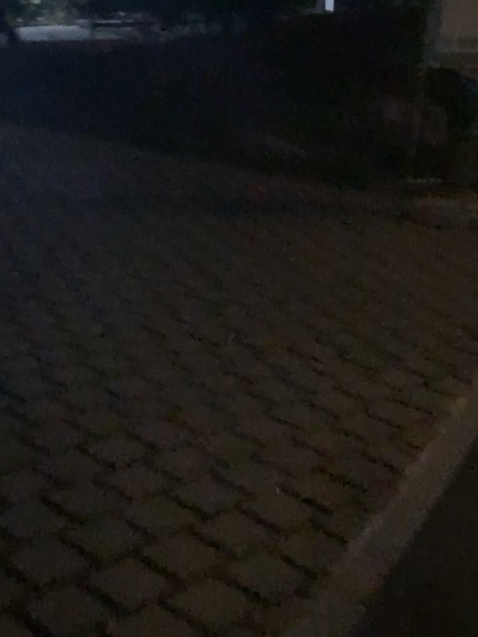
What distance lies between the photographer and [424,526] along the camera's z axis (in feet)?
9.69

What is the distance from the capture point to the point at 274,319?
15.2 ft

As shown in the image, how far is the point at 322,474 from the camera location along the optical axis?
322 cm

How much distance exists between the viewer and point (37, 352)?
4052mm

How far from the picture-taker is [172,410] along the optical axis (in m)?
3.60

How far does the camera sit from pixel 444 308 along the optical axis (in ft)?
16.3

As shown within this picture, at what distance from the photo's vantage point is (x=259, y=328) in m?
4.48

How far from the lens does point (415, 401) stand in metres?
3.83

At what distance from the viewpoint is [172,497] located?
3.00m
